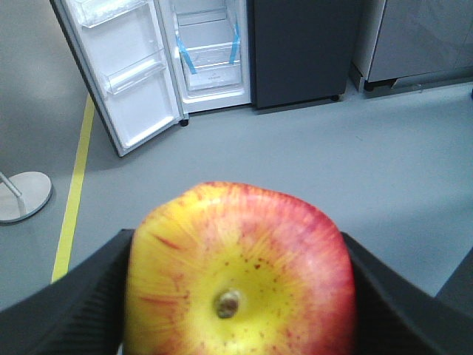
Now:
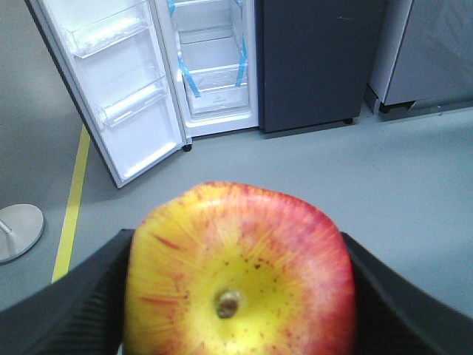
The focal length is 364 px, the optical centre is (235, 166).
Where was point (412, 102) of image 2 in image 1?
[394, 80]
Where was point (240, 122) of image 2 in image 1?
[234, 99]
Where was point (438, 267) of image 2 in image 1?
[412, 222]
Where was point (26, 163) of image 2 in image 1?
[33, 137]
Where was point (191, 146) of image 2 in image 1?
[188, 121]
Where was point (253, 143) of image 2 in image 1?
[247, 118]
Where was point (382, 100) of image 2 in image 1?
[366, 78]
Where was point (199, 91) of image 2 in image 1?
[195, 68]
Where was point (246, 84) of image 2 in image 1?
[239, 62]
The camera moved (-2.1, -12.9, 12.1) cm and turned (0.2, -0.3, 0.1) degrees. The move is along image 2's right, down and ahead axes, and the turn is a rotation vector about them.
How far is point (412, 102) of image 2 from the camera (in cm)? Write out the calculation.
Match in image 1: (394, 80)
Lens distortion: small
Corrected for the turn = (394, 80) rotated by (-0.2, 0.3, -0.1) degrees = (396, 81)
Parallax in y = 81 - 102 = -21 px
Pixels from centre = 81 - 166 = -85 px
Depth = (focal length · move down - pixels from centre · move ahead) / parallax = (364 · (-12.9) - (-85) · 12.1) / (-21) = (-4695.6 - (-1028.5)) / (-21) = -3667.1 / (-21) = 174.6 cm
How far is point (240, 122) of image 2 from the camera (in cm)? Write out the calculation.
Match in image 1: (234, 99)
Lens distortion: small
Corrected for the turn = (234, 99) rotated by (-0.2, 0.3, -0.1) degrees = (236, 100)
Parallax in y = 100 - 122 = -22 px
Pixels from centre = 100 - 166 = -66 px
Depth = (focal length · move down - pixels from centre · move ahead) / parallax = (364 · (-12.9) - (-66) · 12.1) / (-22) = (-4695.6 - (-798.6)) / (-22) = -3897 / (-22) = 177.1 cm
